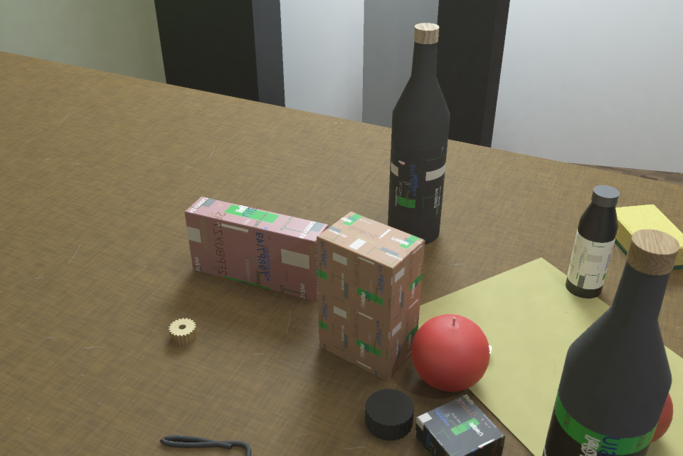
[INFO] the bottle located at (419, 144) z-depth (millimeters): 906
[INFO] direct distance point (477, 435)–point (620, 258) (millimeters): 417
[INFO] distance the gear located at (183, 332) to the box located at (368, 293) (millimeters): 239
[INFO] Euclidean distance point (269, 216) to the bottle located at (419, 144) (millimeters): 214
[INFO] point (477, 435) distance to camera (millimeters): 675
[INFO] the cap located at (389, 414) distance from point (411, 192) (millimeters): 340
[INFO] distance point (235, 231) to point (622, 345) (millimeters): 515
